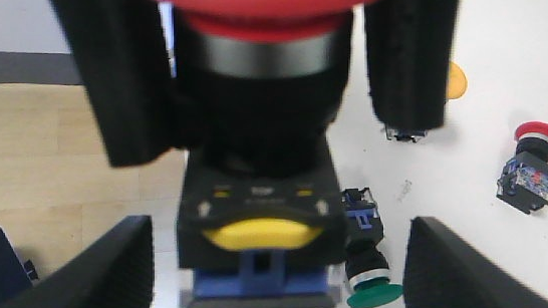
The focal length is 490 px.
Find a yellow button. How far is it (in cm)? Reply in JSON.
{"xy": [253, 234], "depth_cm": 9.3}
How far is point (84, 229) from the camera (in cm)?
108.5
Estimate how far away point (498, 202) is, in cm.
43.1
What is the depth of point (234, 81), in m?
0.08
